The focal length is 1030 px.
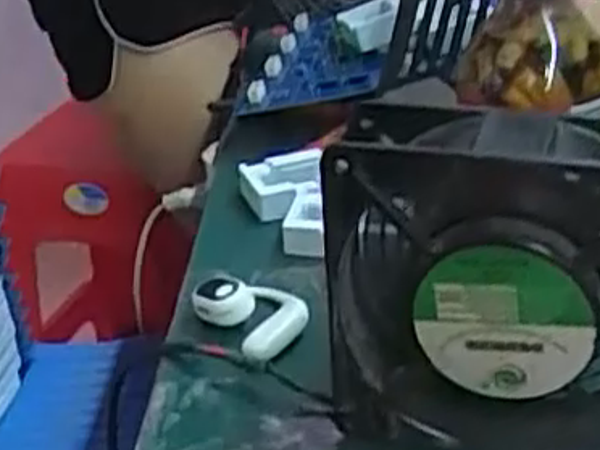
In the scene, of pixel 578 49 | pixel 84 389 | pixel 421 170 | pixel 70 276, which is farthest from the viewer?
pixel 70 276

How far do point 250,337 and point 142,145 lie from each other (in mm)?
757

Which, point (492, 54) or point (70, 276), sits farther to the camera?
point (70, 276)

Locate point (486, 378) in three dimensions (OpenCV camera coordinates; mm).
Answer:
(63, 52, 347)

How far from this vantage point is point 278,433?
0.39 metres

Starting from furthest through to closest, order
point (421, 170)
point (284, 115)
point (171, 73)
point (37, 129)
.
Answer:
1. point (37, 129)
2. point (171, 73)
3. point (284, 115)
4. point (421, 170)

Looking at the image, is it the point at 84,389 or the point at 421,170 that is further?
the point at 84,389

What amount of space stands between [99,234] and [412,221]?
95.0 centimetres

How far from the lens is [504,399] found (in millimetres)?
352

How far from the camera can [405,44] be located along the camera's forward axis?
21.81 inches

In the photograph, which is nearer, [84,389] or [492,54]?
[492,54]

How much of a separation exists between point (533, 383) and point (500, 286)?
3.9 centimetres

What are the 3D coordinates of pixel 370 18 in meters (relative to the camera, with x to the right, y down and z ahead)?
(0.041, -0.121, 0.606)

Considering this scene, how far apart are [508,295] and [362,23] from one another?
31.3cm

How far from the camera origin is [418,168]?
1.104ft

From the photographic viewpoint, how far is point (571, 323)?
326 mm

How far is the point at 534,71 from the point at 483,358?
11.2cm

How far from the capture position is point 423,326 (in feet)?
1.14

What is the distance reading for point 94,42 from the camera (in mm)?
1129

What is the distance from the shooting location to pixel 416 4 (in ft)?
1.76

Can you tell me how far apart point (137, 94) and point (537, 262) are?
826mm

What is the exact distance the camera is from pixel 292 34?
26.09 inches

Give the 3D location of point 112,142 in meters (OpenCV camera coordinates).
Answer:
(-0.209, -0.092, 1.165)
